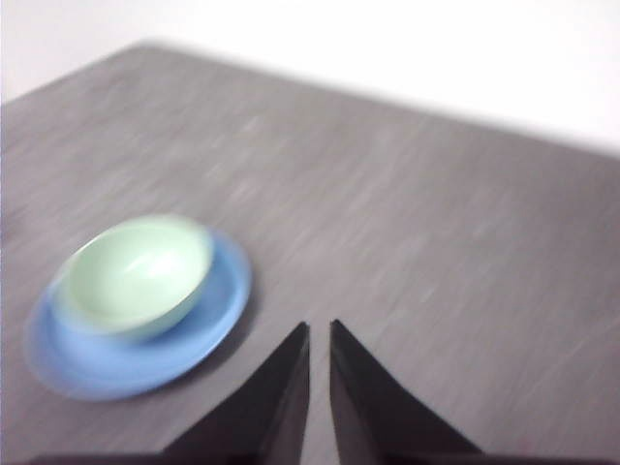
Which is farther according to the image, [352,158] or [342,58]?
[342,58]

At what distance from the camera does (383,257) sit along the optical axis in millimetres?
516

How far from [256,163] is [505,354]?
421 mm

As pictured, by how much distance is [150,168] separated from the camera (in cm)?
64.2

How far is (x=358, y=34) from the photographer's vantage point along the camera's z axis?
0.76 meters

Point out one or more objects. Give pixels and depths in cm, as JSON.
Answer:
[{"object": "plate", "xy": [117, 359], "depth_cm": 40.9}, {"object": "bowl", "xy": [136, 271], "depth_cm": 46.8}]

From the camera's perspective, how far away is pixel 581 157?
2.211 feet

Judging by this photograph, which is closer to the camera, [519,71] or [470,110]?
[519,71]

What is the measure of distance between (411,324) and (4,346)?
40.3cm

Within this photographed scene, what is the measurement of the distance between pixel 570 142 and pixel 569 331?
1.256ft

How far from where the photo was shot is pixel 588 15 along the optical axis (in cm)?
59.2

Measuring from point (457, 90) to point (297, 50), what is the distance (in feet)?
1.02

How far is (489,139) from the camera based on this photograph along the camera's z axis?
2.318ft

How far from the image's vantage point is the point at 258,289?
477 mm

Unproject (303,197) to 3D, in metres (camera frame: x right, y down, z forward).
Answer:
(-0.019, -0.047, 0.598)

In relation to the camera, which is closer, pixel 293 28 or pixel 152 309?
pixel 152 309

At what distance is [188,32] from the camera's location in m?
0.93

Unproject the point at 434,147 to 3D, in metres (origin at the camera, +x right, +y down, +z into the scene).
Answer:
(0.184, -0.132, 0.690)
